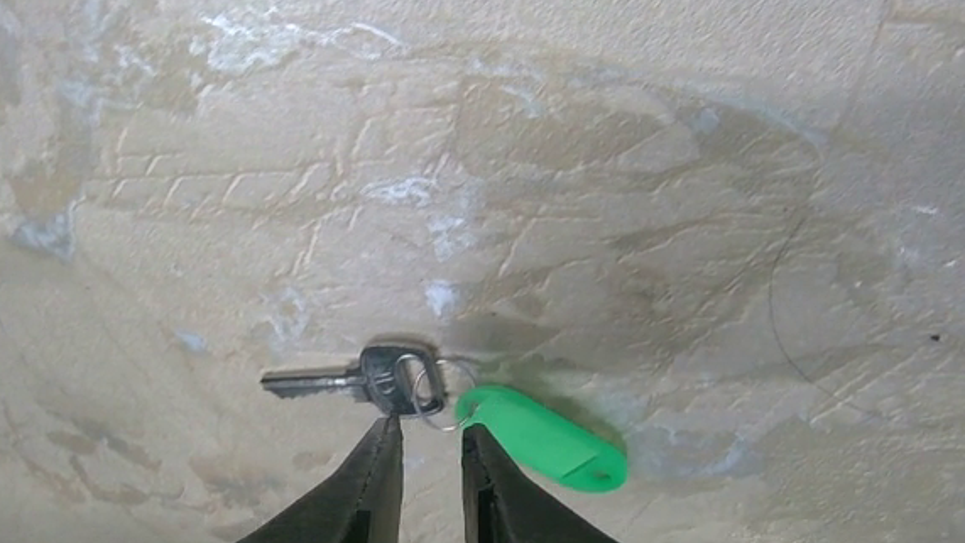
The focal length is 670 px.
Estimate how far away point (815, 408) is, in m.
0.153
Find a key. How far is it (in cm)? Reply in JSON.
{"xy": [384, 374], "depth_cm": 17.5}
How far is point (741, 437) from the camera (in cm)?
16.1
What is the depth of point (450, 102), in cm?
13.6
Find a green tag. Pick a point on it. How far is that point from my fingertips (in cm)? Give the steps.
Where the fingertips would meet: at (429, 441), depth ≈ 15.0 cm
Green tag: at (546, 442), depth ≈ 17.0 cm
Forward = object depth - fingertip depth = 17.0 - 15.0 = 2.0 cm
Right of the fingertips ≈ 3.0 cm
Down from the fingertips ≈ 0.2 cm
Total distance = √(forward² + right² + down²) = √(2.0² + 3.0² + 0.2²) = 3.6 cm
